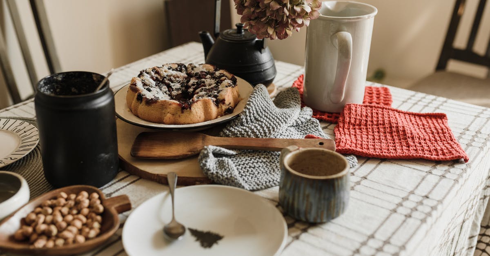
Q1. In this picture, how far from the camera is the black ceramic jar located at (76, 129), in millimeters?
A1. I'd say 809 millimeters.

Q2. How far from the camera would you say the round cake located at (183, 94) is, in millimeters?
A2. Roughly 1028 millimeters.

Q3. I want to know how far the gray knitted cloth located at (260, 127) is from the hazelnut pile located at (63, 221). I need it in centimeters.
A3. Just about 33.9 centimeters.

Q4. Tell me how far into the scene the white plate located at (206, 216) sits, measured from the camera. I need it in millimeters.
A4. Around 816 millimeters.

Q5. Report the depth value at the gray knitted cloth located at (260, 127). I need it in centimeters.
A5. Roughly 96.3 centimeters.

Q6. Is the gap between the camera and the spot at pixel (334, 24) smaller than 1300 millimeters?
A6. Yes

